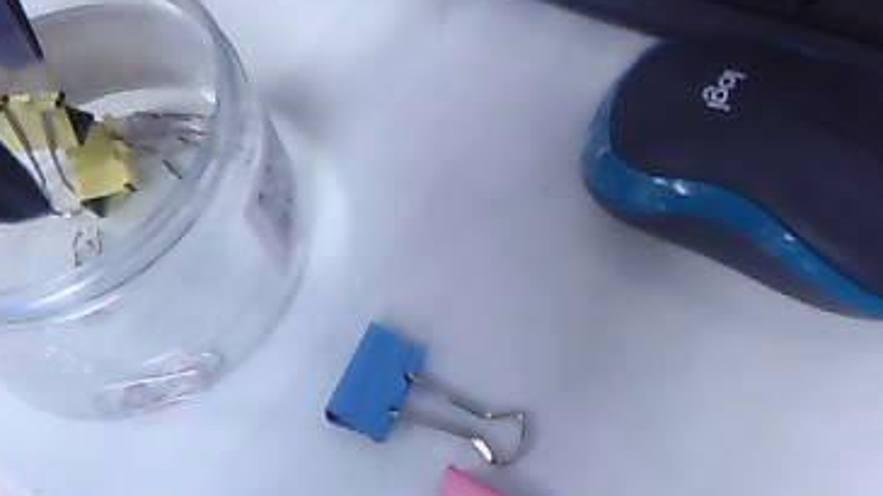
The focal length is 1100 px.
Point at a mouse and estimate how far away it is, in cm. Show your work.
Position in the image: (809, 172)
Endpoints: (751, 273), (839, 63)
Size in the image = sqrt((839 - 751)**2 + (273 - 63)**2) = 228 px
Actual size ~ 5.3 cm
Distance from the camera = focal length * actual size / size in the image = 1100 * 5.3 / 228 = 25.6 cm
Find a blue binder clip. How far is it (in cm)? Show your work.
Position in the image: (368, 402)
Endpoints: (347, 369), (518, 454)
Size in the image = sqrt((518 - 347)**2 + (454 - 369)**2) = 191 px
Actual size ~ 4.7 cm
Distance from the camera = focal length * actual size / size in the image = 1100 * 4.7 / 191 = 27.1 cm
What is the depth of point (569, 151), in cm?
30.1
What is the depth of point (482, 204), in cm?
29.8
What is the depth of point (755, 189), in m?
0.251
